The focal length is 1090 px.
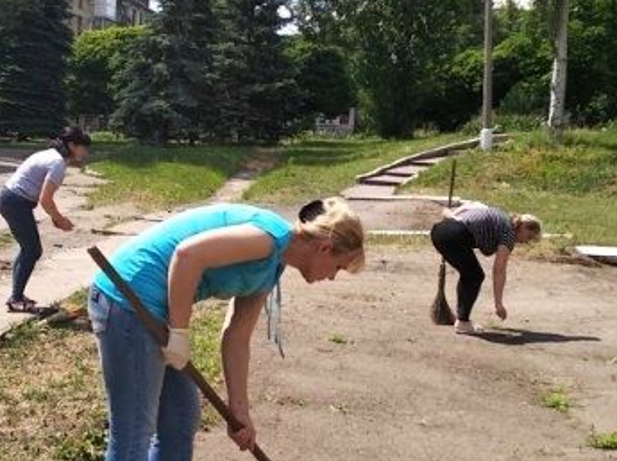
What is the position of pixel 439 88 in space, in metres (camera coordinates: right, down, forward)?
(4.79, -5.25, 40.64)

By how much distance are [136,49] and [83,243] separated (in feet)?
78.8

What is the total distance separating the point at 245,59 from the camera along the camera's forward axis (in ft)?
124

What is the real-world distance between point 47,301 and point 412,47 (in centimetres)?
2800

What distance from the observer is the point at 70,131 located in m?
8.93

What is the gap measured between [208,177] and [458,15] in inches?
534

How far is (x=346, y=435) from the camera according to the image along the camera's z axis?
6.07 meters

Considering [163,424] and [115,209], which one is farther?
[115,209]

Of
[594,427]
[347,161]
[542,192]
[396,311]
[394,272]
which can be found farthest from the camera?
[347,161]

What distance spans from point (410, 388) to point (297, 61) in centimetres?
3840

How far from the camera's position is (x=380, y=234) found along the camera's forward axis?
17190 mm

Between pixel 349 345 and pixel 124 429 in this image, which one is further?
pixel 349 345

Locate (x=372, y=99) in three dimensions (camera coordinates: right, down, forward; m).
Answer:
(2.18, -4.49, 37.55)

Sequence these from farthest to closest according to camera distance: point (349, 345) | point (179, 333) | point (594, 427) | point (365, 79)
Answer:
point (365, 79) → point (349, 345) → point (594, 427) → point (179, 333)

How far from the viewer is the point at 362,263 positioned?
391 cm

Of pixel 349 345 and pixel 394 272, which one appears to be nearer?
pixel 349 345

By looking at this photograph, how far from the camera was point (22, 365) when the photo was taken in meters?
6.92

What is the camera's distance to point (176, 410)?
4047mm

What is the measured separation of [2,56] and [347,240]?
44.1 m

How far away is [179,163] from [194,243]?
80.7 feet

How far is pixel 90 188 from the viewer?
73.3ft

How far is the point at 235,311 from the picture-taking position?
3.93m

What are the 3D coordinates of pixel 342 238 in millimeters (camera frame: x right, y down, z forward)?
(115, 28, 3760)
